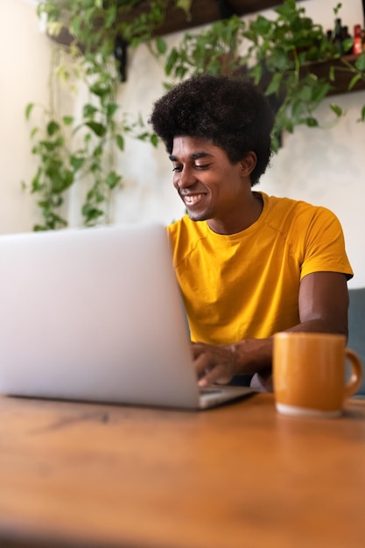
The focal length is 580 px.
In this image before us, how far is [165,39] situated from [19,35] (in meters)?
0.70

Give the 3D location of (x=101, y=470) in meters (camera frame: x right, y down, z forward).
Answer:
(-0.06, 0.14, 0.43)

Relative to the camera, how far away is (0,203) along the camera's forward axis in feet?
8.62

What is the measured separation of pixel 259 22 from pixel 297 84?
29cm

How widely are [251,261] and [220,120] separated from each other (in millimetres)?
389

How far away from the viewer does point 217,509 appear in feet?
1.12

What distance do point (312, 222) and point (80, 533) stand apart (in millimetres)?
1193

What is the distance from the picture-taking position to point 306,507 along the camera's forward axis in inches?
13.9

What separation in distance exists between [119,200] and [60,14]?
922 millimetres

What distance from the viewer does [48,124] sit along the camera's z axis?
2.84 m

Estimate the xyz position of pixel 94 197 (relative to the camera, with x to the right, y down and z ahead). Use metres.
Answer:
(-0.43, -0.38, 2.88)

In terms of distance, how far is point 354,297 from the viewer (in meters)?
2.09

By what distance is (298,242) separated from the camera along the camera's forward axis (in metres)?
1.39

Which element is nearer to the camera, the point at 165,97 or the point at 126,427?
the point at 126,427

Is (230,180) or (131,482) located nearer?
(131,482)

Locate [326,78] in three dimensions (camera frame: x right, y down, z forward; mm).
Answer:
(572, -775, 2307)

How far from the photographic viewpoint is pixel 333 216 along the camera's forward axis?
141cm

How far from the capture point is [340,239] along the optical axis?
1343 millimetres

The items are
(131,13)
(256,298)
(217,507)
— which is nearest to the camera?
(217,507)

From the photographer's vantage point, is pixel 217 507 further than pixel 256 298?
No

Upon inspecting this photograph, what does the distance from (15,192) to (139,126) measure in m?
0.67

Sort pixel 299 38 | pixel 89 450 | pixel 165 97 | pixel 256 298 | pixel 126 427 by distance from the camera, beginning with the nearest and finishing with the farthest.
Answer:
pixel 89 450 < pixel 126 427 < pixel 256 298 < pixel 165 97 < pixel 299 38

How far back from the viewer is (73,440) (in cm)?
53
